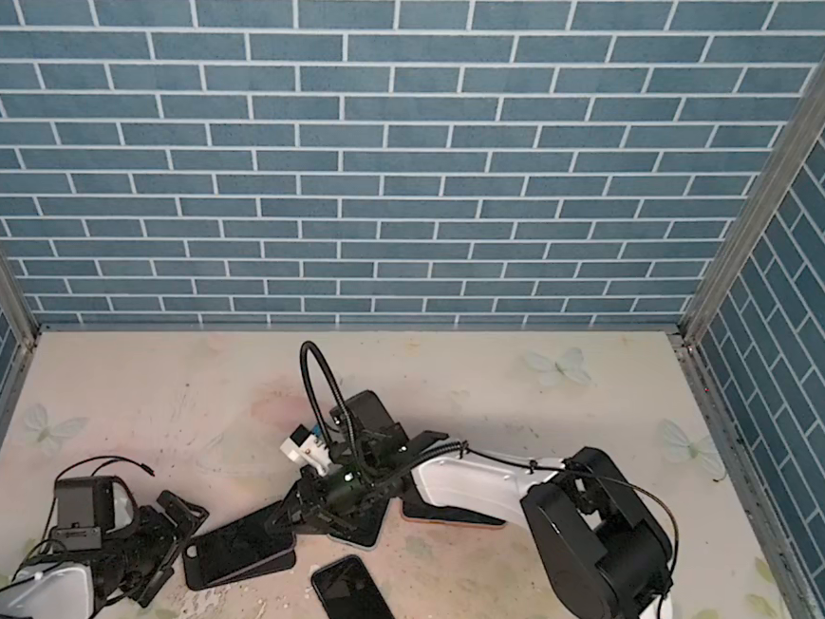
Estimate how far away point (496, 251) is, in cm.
114.4
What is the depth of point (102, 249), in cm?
114.0
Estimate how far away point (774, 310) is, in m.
1.059
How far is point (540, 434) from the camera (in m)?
1.102
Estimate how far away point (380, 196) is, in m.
1.066
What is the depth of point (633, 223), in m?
1.109
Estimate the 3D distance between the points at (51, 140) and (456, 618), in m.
0.862
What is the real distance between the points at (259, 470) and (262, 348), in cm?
26.0
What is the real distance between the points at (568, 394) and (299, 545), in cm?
51.9
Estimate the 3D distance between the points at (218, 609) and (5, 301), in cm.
66.5
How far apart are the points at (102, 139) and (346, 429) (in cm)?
55.2
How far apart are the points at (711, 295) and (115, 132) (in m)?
1.000
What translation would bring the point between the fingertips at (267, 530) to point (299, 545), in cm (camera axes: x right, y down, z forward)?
4.0, 3.1, 5.1
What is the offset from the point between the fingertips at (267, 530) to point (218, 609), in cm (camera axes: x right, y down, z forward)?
-6.3, 10.2, -0.7
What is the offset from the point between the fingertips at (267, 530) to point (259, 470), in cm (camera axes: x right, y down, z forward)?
-2.3, -6.4, 12.6
